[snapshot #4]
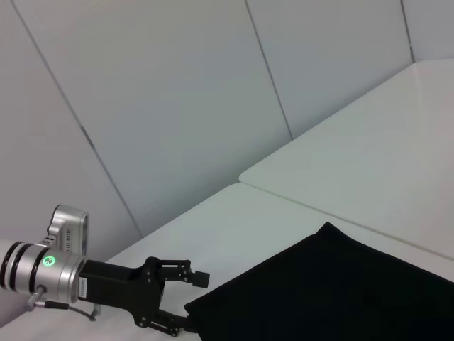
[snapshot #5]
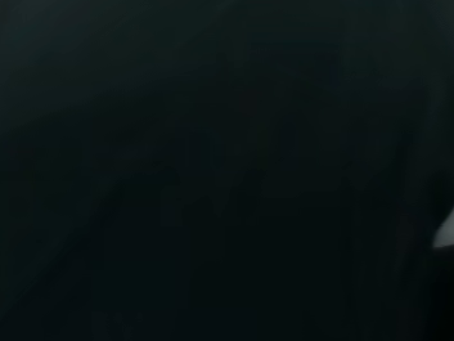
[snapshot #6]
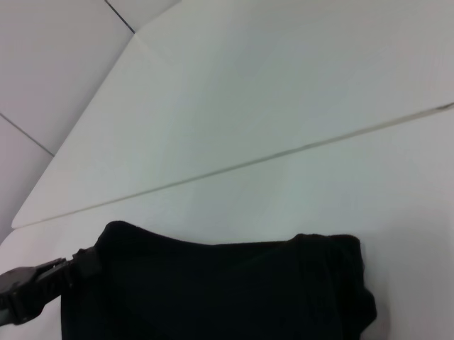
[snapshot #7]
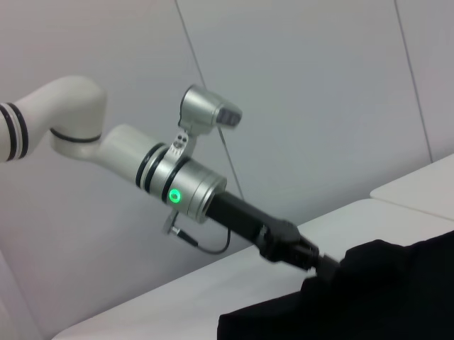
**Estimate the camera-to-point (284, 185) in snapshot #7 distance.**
82.6 cm

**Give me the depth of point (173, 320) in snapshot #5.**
34.4 cm

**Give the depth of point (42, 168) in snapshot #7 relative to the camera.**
70.5 cm

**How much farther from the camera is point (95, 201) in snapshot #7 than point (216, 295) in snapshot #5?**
39.3 cm

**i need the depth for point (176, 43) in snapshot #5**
48.5 cm

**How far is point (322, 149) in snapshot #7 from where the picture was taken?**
83.0 cm

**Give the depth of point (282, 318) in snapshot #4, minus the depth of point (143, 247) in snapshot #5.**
10.0 cm

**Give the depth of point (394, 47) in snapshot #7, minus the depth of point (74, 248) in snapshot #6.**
28.6 cm

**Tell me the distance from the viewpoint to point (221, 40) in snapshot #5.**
45.6 cm

